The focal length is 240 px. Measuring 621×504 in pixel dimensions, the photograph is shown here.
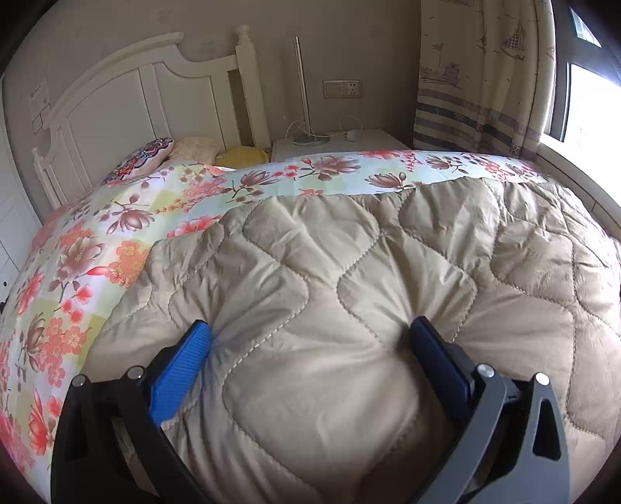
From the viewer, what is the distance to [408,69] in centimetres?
77.9

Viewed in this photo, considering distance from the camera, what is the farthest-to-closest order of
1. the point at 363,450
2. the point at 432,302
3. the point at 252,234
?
the point at 252,234 → the point at 432,302 → the point at 363,450

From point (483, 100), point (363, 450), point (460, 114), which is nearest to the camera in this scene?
point (363, 450)

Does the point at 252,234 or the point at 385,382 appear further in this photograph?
the point at 252,234

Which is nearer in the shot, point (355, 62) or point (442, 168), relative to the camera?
point (442, 168)

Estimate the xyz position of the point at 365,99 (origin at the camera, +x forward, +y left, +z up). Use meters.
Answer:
(0.890, -0.251, 0.698)

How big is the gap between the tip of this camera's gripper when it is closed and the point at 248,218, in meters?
0.073

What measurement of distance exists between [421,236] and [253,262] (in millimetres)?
94

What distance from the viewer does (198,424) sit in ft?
0.243

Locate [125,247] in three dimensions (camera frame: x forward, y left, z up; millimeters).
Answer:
(224, 219, 9)

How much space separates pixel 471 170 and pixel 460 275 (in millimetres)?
341

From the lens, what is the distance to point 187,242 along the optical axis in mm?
157

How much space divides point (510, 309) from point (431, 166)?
0.320 m

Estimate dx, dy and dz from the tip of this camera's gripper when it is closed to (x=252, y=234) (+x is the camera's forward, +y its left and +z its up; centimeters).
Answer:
(0.8, 3.3, 4.7)

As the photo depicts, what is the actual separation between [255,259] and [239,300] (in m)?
0.025

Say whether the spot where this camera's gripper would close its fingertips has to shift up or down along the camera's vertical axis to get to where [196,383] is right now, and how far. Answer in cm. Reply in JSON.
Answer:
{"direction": "down", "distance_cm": 2.3}

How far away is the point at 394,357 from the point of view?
0.092 meters

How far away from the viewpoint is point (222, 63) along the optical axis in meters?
0.681

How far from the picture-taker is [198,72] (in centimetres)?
68.8

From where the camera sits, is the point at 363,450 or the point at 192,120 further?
the point at 192,120

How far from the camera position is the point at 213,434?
7.0 cm

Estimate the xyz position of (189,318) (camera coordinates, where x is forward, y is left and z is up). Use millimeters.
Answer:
(115, 64, -34)

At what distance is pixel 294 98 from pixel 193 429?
1.071 metres

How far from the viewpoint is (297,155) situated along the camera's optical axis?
31.57 inches

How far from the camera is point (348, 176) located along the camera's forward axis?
0.321 metres

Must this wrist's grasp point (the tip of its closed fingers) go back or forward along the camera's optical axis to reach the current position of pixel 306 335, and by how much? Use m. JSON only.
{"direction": "back", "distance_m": 0.034}

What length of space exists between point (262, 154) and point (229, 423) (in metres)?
0.921
